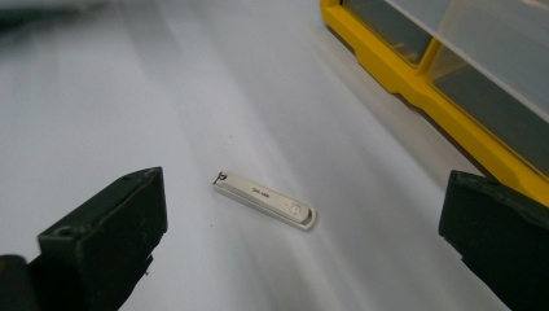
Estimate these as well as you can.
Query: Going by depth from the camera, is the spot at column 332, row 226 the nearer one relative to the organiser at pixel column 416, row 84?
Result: yes
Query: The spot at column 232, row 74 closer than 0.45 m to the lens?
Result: yes
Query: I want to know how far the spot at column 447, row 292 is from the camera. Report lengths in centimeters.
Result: Somewhere near 16.1 cm.
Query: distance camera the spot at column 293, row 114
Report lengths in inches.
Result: Looks like 9.4 in.
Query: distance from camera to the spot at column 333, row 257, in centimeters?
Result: Depth: 17.3 cm.
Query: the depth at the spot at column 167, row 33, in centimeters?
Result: It's about 30.4 cm away.
